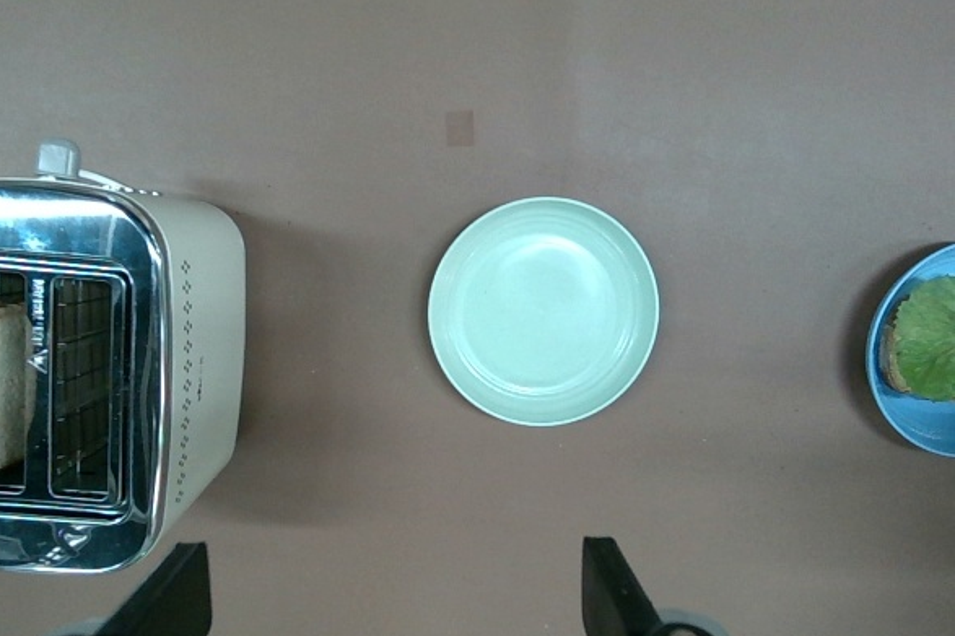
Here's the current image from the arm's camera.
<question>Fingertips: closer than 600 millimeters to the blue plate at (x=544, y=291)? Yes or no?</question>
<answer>Yes</answer>
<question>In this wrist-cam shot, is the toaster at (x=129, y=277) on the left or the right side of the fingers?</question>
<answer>With the gripper as reference, the toaster at (x=129, y=277) sits to the left.</answer>
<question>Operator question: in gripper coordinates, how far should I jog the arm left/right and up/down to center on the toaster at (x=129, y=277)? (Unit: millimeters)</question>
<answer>To center the toaster at (x=129, y=277) on the tool axis, the gripper moves 176 millimeters to the left and 67 millimeters up.</answer>
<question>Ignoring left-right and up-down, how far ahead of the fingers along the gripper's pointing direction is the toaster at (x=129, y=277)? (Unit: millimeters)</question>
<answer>The fingertips would draw level with the toaster at (x=129, y=277) after a forward move of 219 millimeters.</answer>
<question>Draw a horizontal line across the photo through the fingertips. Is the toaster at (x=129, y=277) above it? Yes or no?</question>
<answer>Yes.</answer>
